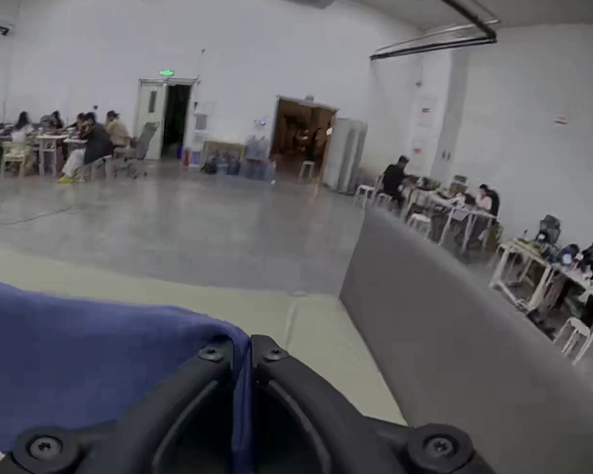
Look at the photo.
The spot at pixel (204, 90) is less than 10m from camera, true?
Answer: yes
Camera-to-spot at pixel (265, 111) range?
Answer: 6.31m
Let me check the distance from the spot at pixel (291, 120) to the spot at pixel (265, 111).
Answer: 1.07m
